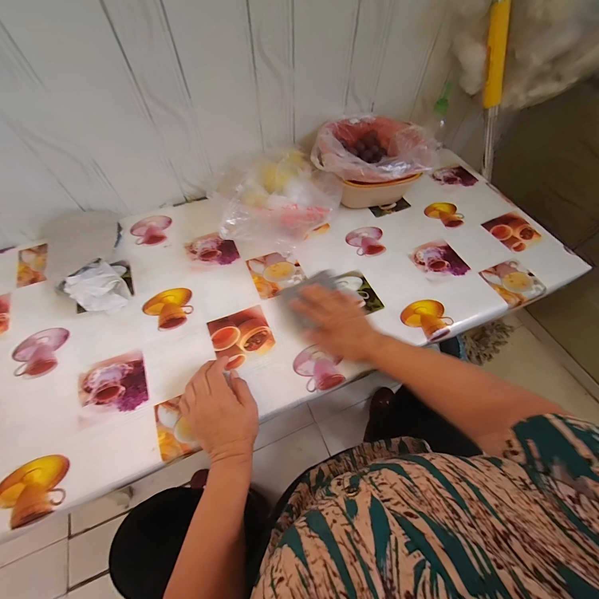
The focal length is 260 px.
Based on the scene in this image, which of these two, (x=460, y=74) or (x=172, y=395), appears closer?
(x=172, y=395)

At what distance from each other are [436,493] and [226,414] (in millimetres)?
246

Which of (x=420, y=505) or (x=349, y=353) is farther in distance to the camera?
(x=349, y=353)

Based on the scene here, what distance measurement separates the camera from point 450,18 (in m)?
0.522

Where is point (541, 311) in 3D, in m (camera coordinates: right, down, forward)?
(0.890, 0.043, 0.971)

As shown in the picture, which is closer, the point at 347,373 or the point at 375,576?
the point at 375,576

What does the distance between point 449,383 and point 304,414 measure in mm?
632

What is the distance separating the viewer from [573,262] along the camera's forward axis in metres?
0.562

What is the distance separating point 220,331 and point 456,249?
505 mm

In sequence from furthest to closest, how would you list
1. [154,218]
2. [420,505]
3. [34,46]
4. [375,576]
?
[154,218] → [34,46] → [420,505] → [375,576]

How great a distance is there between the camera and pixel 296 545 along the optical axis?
0.743 ft

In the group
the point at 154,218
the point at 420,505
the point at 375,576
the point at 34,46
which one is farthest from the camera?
the point at 154,218

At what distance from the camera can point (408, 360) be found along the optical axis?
0.348 m

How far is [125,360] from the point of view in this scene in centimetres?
43.1

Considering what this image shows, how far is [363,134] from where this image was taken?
2.068ft

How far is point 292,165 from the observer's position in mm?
500

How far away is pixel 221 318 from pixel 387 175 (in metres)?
0.399

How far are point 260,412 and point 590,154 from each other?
1.119 m

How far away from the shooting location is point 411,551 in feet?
0.636

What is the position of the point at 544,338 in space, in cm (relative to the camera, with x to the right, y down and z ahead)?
(91.1, 14.5, 98.2)

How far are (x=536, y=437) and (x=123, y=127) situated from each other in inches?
28.95

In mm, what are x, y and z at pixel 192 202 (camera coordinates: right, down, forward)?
(-251, -227, 618)

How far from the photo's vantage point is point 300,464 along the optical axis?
816 millimetres
